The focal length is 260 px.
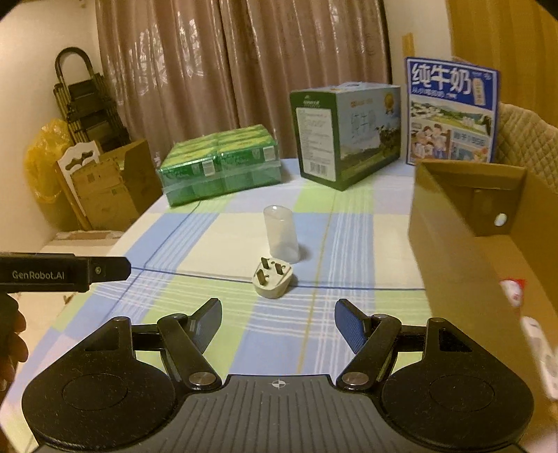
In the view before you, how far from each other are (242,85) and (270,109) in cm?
21.7

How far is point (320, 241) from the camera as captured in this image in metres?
0.403

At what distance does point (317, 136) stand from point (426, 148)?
11.21 inches

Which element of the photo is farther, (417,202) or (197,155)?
(197,155)

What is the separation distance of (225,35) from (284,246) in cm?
142.3

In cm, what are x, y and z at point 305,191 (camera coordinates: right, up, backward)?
(5.6, 10.7, -54.6)

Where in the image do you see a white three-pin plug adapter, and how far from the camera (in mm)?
(273, 279), 327 mm

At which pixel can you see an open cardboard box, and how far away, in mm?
[464, 244], 179 mm

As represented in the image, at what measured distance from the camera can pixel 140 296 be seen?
353 millimetres

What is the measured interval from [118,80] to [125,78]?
0.312 feet

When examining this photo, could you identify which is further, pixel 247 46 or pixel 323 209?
pixel 247 46

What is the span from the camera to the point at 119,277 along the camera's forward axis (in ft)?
0.581

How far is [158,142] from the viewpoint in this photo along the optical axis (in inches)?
63.69

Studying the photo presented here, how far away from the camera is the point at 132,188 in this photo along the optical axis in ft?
3.493

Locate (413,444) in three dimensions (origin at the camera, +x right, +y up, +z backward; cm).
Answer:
(2.6, -4.0, -3.4)

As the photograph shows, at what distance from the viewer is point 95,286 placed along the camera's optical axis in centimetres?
38.1

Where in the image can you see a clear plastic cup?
[281, 233]

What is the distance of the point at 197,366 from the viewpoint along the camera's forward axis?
0.062 m

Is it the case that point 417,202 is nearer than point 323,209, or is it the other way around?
point 417,202

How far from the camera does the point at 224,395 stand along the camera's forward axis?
0.051 meters
